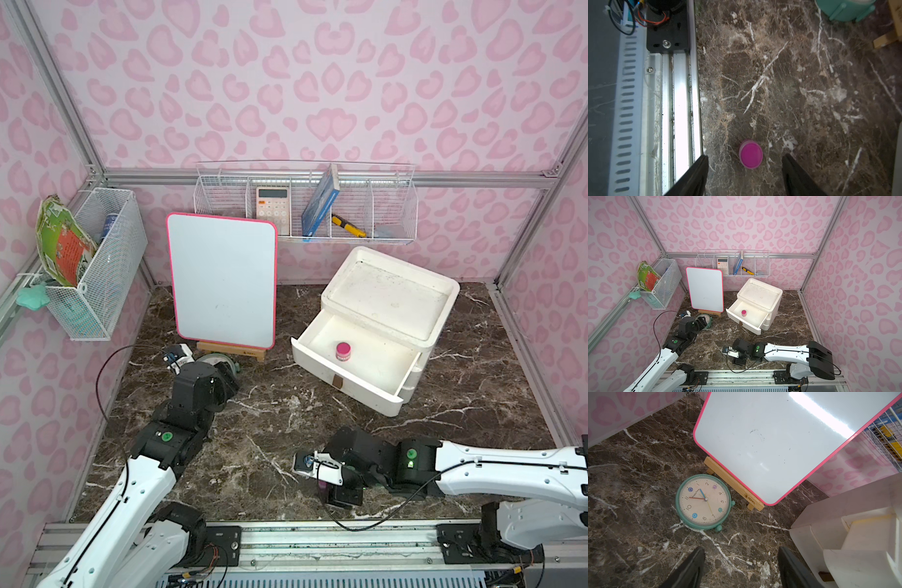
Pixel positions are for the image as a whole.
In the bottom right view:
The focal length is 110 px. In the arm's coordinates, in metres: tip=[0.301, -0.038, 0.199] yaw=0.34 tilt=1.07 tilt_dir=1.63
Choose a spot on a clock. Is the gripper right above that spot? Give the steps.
Clock: at (704, 500)
Going straight down, the gripper lands at: (703, 556)
Offset right in the image ~ -0.022 m
Offset up in the image ~ 0.104 m
Image right, in the arm's axes = (cos(yaw), sin(yaw)) = (cos(0.34), sin(0.34)) = (0.943, 0.333)
Image up, in the arm's axes = (-sin(yaw), cos(yaw)) = (-0.333, 0.943)
Move = offset right * image right + offset up * image up = -0.022 * (0.943, 0.333) + 0.104 * (-0.333, 0.943) = (-0.055, 0.091) m
New position = tip + move = (0.301, -0.038) + (-0.055, 0.091) = (0.246, 0.053) m
Distance to move = sqrt((-0.055)**2 + 0.091**2) = 0.106 m
Lined up (within 0.02 m)? 0.106 >= 0.02, so no
